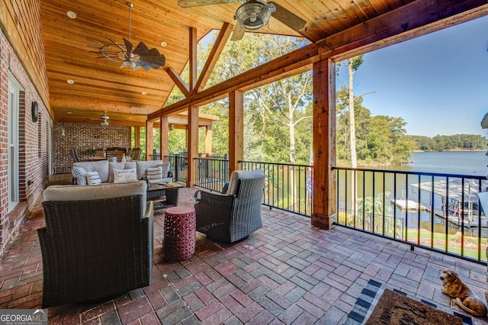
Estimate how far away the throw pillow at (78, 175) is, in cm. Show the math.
Endpoints: (79, 166), (79, 185)
Actual size ≈ 35.3 cm
Size in the image = 185 - 166 = 19 px
Focal length ≈ 220 px
Depth = focal length · actual size / size in the image = 220 · 35.3 / 19 = 408.7 cm
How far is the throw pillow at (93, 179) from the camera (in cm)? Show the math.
Endpoints: (86, 178), (100, 178)
Actual size ≈ 29.2 cm
Size in the image = 100 - 86 = 14 px
Depth = focal length · actual size / size in the image = 220 · 29.2 / 14 = 458.9 cm
